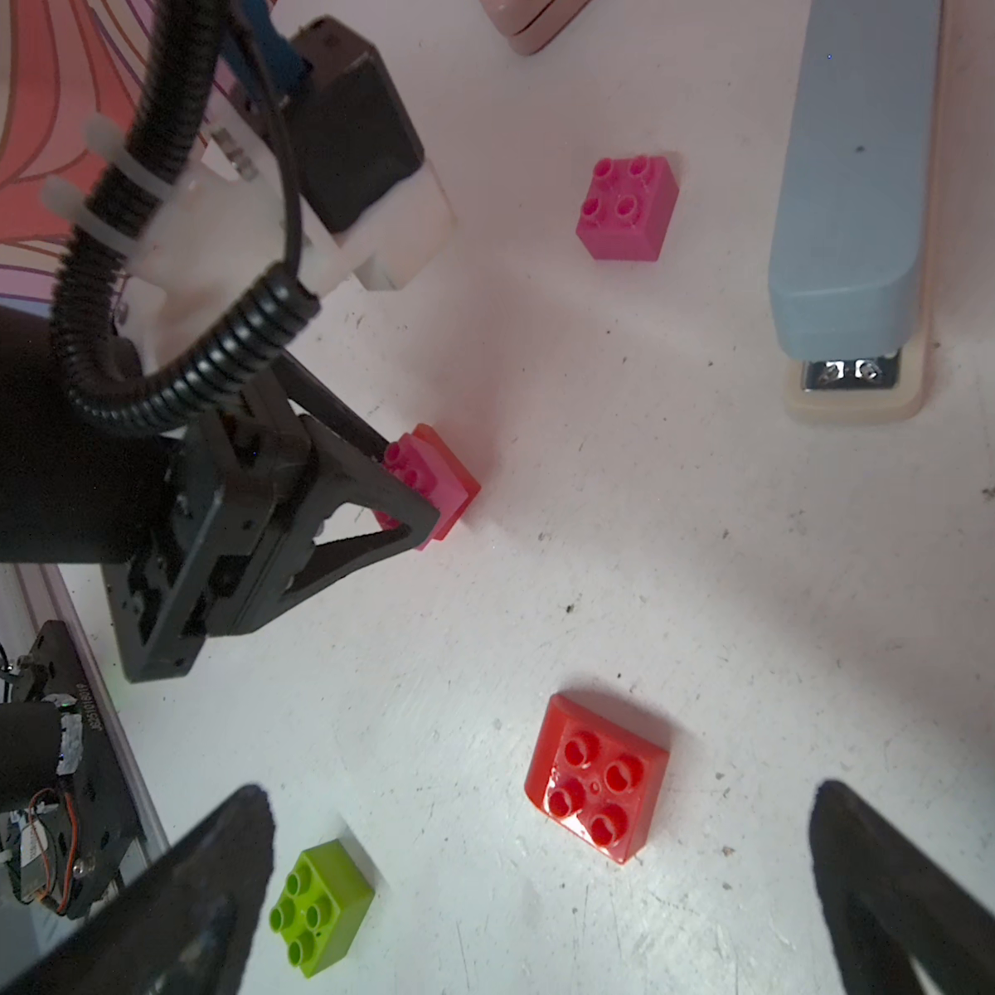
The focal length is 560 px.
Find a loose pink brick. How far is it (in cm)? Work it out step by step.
Location: (628, 206)
Endpoints: (587, 194), (670, 220)
Size in pixels = sqrt((670 - 587)**2 + (220 - 194)**2) = 87 px
True size ~ 3.6 cm
Depth = focal length * true size / size in pixels = 560 * 3.6 / 87 = 23.2 cm
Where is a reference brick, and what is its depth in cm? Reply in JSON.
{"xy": [461, 482], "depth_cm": 24.5}
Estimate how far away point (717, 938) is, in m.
0.176
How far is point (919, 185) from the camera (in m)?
0.133
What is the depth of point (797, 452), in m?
0.194
